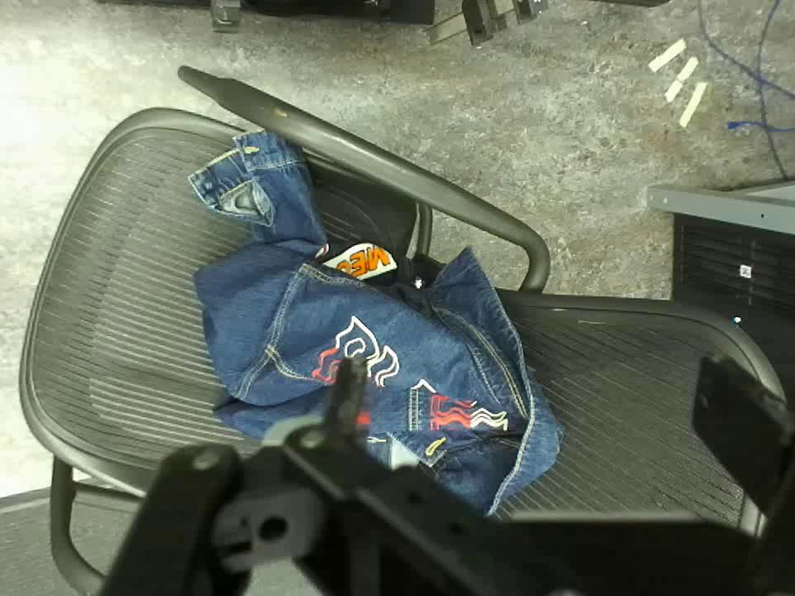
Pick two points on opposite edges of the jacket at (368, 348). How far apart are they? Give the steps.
Real size ≈ 43.8 cm
Edge pixels: (217, 259), (557, 459)
Apparent size = √((557 − 217)² + (459 − 259)²) = 394 px
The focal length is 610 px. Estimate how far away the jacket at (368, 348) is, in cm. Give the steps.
Distance from the camera = focal length × real size / apparent size = 610 × 43.8 / 394 = 67.8 cm
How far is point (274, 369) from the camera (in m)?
0.678
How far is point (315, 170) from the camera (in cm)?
74.7
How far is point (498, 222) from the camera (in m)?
0.648
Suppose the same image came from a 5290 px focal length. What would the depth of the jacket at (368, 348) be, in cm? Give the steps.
Distance from the camera = focal length × real size / apparent size = 5290 × 43.8 / 394 = 588.1 cm
